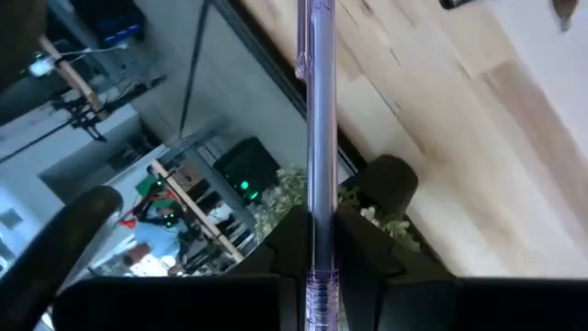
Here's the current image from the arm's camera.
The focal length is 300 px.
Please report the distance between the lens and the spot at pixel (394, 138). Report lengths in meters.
0.355 meters, roughly.

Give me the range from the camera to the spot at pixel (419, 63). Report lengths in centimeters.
27.1 centimeters, roughly.

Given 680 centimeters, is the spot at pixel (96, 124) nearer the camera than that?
Yes

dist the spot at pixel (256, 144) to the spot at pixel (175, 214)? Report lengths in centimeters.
roughly 106.8 centimeters

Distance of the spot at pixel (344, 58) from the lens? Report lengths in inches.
Roughly 13.0 inches from the viewpoint.

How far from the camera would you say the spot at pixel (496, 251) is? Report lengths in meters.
Maybe 0.358 meters.

